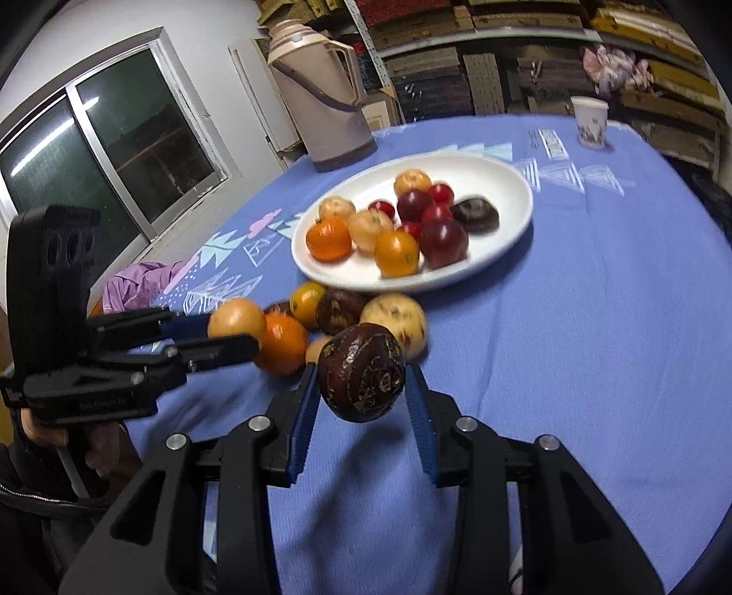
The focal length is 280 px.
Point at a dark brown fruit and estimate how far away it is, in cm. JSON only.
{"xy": [362, 371], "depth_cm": 10.7}
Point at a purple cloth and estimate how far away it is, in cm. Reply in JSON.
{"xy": [137, 286], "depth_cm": 75.5}
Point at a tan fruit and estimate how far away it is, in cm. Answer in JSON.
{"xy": [236, 318], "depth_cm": 15.6}
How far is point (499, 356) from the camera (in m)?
0.161
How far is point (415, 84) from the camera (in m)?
1.113
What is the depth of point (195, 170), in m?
1.238
